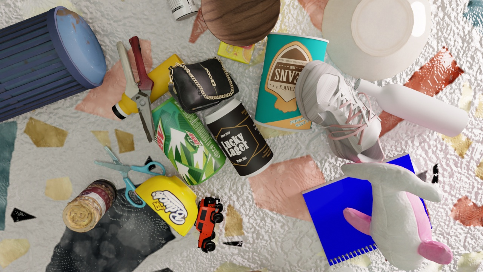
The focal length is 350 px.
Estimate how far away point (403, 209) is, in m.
0.529
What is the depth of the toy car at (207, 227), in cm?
64.8
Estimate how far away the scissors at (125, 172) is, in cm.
64.1
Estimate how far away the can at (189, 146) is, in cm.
59.4
